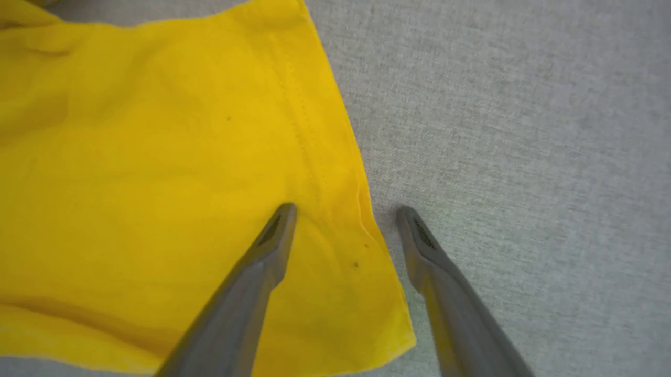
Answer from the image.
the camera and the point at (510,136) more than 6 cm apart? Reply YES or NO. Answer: YES
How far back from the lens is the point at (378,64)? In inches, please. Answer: 3.8 in or so.
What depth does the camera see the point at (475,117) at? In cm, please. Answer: Roughly 9.7 cm from the viewpoint.
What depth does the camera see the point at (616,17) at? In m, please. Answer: It's roughly 0.088 m from the lens.
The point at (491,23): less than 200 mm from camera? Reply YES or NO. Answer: YES
